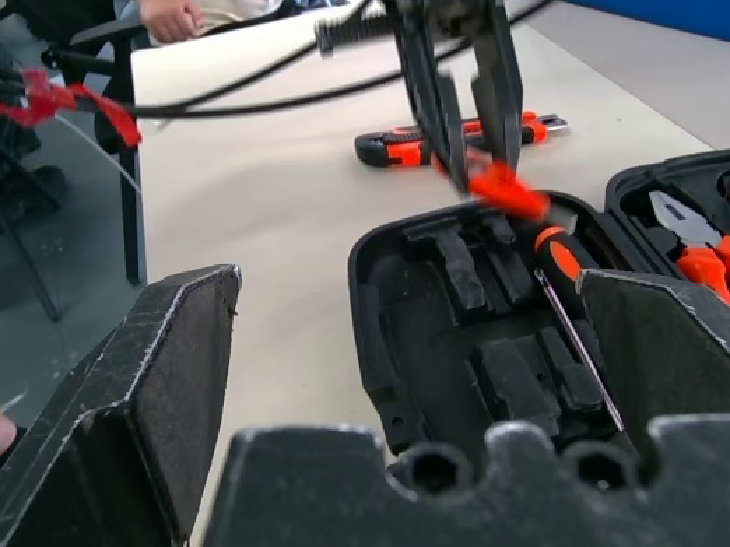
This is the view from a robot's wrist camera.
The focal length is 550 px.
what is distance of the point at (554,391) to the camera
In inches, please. About 9.3 in.
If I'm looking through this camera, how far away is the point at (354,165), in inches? About 16.0 in.
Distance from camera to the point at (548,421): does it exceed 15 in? No.
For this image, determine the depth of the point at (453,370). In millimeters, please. About 262 mm.
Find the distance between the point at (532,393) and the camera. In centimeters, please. About 23.1 cm.
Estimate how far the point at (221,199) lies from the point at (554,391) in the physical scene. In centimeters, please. About 26.4 cm.
